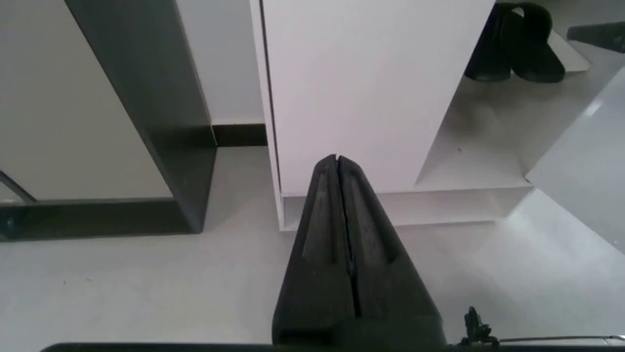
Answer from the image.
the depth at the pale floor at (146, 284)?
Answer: roughly 606 mm
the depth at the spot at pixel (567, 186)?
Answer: roughly 533 mm
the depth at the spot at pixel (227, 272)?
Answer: roughly 625 mm
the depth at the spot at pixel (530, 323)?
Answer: roughly 580 mm
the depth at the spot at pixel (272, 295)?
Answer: roughly 596 mm
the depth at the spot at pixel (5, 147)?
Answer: roughly 446 mm
